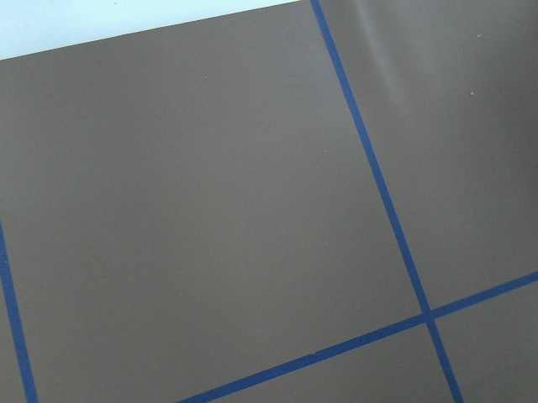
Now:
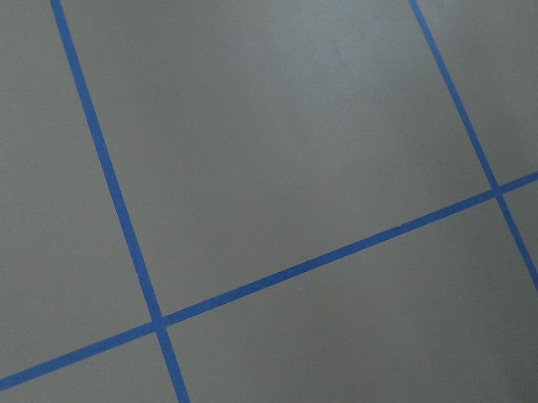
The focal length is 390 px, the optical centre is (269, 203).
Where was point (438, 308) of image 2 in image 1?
out of view
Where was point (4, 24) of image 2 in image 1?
out of view
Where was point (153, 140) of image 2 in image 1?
[58, 255]
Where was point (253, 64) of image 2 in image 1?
[171, 173]
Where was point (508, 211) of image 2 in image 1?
[438, 337]
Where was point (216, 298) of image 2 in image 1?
out of view
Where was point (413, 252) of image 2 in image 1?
[326, 381]
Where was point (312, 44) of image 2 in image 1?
[236, 152]
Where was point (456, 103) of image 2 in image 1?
[389, 215]
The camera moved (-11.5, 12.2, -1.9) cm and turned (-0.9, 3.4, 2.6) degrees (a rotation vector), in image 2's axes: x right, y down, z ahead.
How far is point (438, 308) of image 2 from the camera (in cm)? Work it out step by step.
Same point in image 1: out of view, so can't triangulate
Depth by eye ~ 42.3 cm
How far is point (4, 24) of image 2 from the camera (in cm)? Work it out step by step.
Same point in image 1: out of view, so can't triangulate
Depth by eye ~ 39.7 cm
